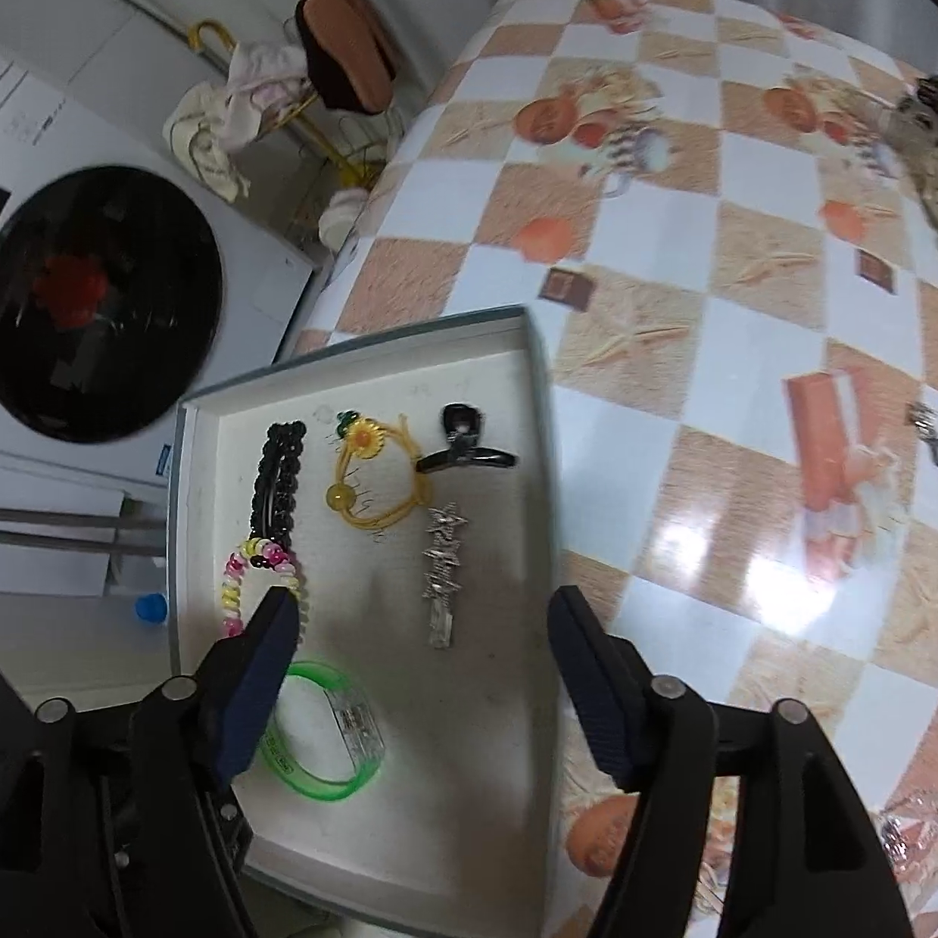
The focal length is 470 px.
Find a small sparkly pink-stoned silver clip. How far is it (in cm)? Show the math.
Location: (444, 519)
Edges: (432, 646), (449, 503)
Apparent size = √((449 - 432)² + (646 - 503)²) = 144 px
Actual size ≈ 6.5 cm
Depth = focal length · actual size / apparent size = 470 · 6.5 / 144 = 21.2 cm
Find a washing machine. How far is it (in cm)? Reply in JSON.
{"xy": [65, 283], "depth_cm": 53.0}
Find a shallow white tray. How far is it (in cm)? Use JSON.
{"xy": [440, 850], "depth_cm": 18.0}
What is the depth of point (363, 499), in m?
0.22
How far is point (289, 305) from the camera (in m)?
1.00
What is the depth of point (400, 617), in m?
0.21
